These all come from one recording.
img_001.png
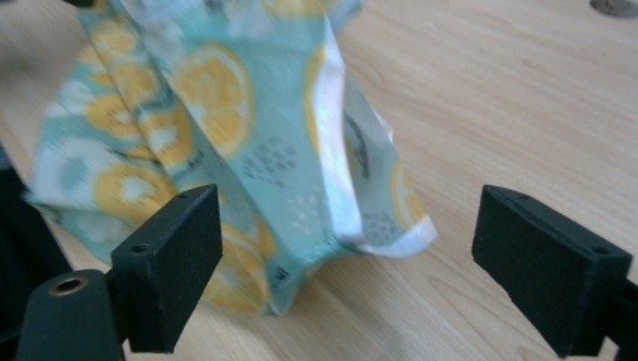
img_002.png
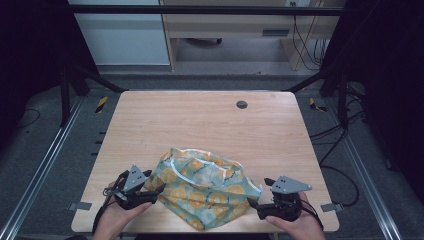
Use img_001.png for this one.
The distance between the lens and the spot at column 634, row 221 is 7.5 in.
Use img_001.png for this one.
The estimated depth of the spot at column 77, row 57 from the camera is 12.1 in.
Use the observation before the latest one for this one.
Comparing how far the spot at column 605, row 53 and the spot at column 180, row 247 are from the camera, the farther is the spot at column 605, row 53.
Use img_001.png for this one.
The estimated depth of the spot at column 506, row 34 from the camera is 12.4 in.
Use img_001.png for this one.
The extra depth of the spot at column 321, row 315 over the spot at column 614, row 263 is 4.0 in.
